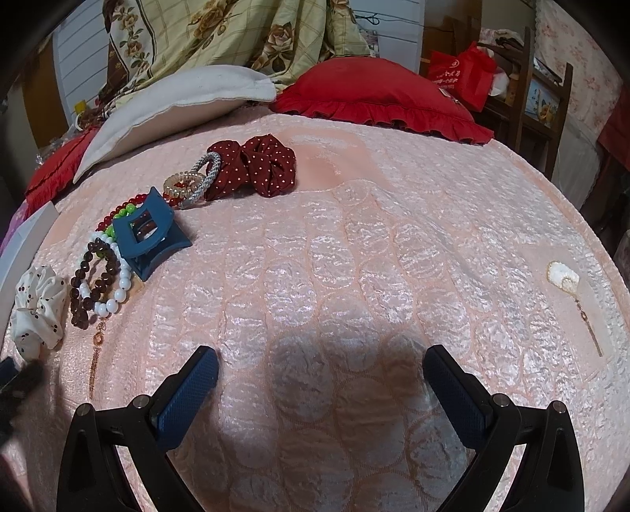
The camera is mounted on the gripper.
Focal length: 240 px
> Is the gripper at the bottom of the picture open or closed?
Open
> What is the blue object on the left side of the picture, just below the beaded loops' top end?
A hair claw clip
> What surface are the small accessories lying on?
They are lying on a shiny, pale pink quilted bedspread.
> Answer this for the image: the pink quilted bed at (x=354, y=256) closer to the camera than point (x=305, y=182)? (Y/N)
Y
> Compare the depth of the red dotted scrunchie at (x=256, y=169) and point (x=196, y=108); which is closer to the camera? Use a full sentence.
When the red dotted scrunchie at (x=256, y=169) and point (x=196, y=108) are compared by distance to the camera, the closer is the red dotted scrunchie at (x=256, y=169).
